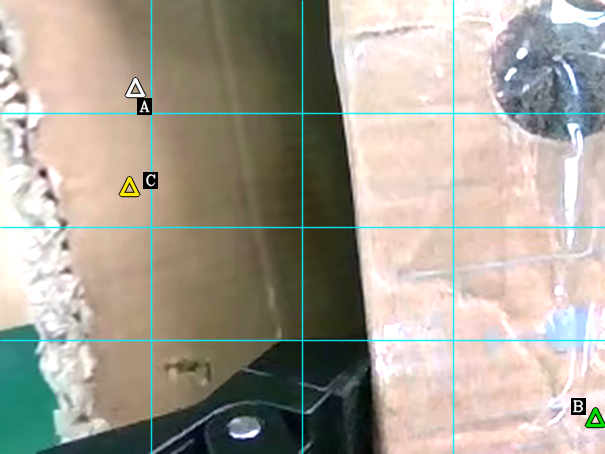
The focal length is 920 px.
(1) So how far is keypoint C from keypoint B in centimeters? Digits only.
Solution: 25
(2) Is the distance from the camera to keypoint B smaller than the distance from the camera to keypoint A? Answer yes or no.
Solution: yes
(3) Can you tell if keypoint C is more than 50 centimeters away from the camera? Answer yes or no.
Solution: no
